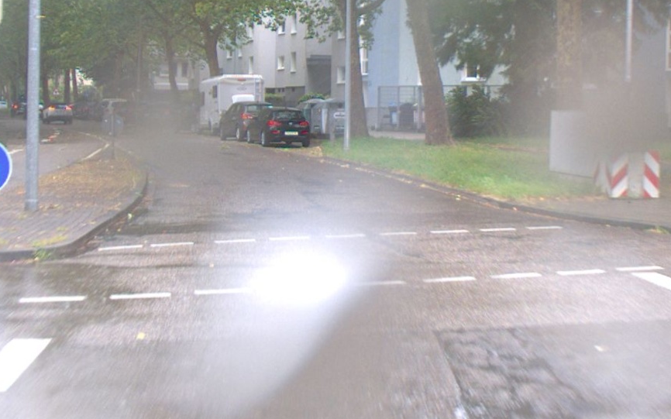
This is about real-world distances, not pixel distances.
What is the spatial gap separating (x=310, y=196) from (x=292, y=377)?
1408 cm

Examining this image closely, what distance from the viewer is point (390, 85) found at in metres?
70.9

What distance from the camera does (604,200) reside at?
759 inches

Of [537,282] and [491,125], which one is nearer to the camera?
[537,282]

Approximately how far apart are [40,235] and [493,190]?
8899 millimetres

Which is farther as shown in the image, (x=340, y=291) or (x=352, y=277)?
(x=352, y=277)

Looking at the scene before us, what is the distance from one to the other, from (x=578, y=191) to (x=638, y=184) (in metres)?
0.97

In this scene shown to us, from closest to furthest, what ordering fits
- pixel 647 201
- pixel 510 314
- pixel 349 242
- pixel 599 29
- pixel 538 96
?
pixel 510 314, pixel 349 242, pixel 647 201, pixel 599 29, pixel 538 96

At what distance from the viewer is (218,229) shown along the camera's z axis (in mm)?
14062

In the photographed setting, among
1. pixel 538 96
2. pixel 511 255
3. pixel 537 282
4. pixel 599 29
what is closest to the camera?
pixel 537 282

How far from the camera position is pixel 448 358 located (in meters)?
7.61

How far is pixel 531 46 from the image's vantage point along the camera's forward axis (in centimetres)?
4637

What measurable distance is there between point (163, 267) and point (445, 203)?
790cm

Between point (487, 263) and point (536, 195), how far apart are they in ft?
23.8

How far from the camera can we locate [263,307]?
383 inches

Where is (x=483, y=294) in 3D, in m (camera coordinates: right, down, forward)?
(1.22, 0.67, 10.37)

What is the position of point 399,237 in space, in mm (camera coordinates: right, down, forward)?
(762, 315, 14898)

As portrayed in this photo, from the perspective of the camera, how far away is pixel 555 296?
10.2 meters

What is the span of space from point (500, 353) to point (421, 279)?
10.8ft

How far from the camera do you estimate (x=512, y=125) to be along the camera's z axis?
159ft

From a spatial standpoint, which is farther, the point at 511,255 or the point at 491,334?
the point at 511,255

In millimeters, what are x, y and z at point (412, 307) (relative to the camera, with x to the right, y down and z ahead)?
(594, 715, 9636)

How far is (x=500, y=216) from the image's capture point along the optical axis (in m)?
17.2
